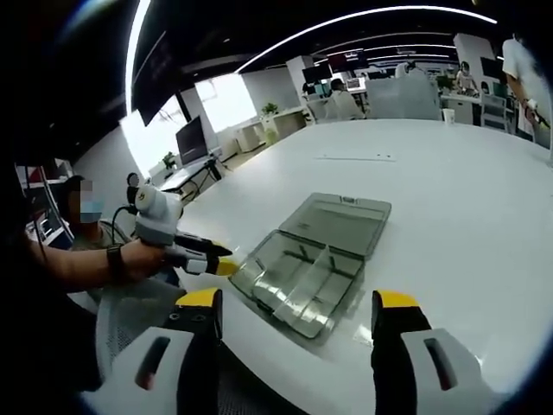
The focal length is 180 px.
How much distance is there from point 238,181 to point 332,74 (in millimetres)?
3854

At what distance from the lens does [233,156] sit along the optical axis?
4.68m

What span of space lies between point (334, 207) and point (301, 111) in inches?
162.29

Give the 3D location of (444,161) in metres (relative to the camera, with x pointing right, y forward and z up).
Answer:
(0.439, 0.371, 0.143)

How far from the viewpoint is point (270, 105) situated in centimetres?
401.0

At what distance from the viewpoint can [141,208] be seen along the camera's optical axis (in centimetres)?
17.7

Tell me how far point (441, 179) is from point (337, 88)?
240.2 cm

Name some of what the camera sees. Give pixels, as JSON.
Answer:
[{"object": "clear divider", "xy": [315, 264]}]

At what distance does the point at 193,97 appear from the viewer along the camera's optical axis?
357.0cm

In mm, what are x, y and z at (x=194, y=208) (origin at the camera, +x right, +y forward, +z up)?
(-391, 665, 10)

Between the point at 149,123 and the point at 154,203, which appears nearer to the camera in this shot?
the point at 154,203

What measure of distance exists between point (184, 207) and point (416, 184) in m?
0.86

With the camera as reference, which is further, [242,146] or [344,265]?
[242,146]

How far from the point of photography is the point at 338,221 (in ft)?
1.01

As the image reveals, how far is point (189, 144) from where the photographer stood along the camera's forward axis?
2.858 ft

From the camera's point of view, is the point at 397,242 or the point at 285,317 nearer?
the point at 285,317

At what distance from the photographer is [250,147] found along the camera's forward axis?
4.38 meters

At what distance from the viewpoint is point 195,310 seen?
7.6cm
